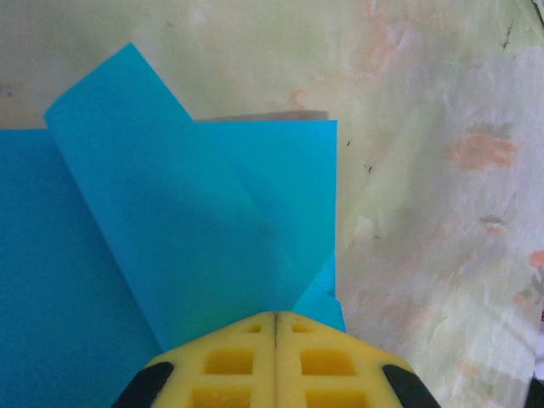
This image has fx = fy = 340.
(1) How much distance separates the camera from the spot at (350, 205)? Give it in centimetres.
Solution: The spot at (350, 205) is at a depth of 11.8 cm.
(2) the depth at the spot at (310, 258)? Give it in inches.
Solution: The z-distance from the camera to the spot at (310, 258) is 4.1 in.
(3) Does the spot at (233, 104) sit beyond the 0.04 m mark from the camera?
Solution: Yes
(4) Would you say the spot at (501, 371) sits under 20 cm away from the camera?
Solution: No
